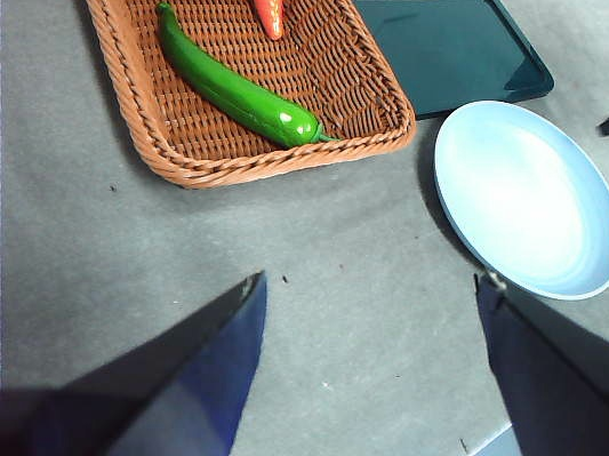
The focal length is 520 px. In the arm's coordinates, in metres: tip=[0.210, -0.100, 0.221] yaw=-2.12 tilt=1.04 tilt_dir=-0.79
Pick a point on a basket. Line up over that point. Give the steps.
Basket: pixel (328, 66)
Spot straight below the gripper: (231, 454)
Gap right in the image: about 0.029 m
Gap up in the image: about 0.282 m
Image right, in the arm's axes = (cos(yaw), sin(yaw)) = (cos(-2.12), sin(-2.12)) = (-0.522, -0.853)
Image up, in the arm's axes = (-sin(yaw), cos(yaw)) = (0.853, -0.522)
Move = gap right * image right + gap up * image up = 0.029 * (-0.522, -0.853) + 0.282 * (0.853, -0.522) = (0.225, -0.172) m
Goal = tip + move = (0.210, -0.100) + (0.225, -0.172) = (0.435, -0.272) m
Distance to move = sqrt(0.225^2 + (-0.172)^2) = 0.283 m
Lined up before moving (within 0.02 m)? 0.283 >= 0.02, so no
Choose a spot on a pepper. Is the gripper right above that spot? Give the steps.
Pepper: pixel (290, 125)
Spot straight below the gripper: (231, 454)
Gap right in the image: about 0.002 m
Gap up in the image: about 0.197 m
Image right, in the arm's axes = (cos(yaw), sin(yaw)) = (cos(-2.12), sin(-2.12)) = (-0.522, -0.853)
Image up, in the arm's axes = (-sin(yaw), cos(yaw)) = (0.853, -0.522)
Move = gap right * image right + gap up * image up = 0.002 * (-0.522, -0.853) + 0.197 * (0.853, -0.522) = (0.167, -0.105) m
Goal = tip + move = (0.210, -0.100) + (0.167, -0.105) = (0.377, -0.205) m
Distance to move = sqrt(0.167^2 + (-0.105)^2) = 0.197 m
Lined up (within 0.02 m)? 0.197 >= 0.02, so no
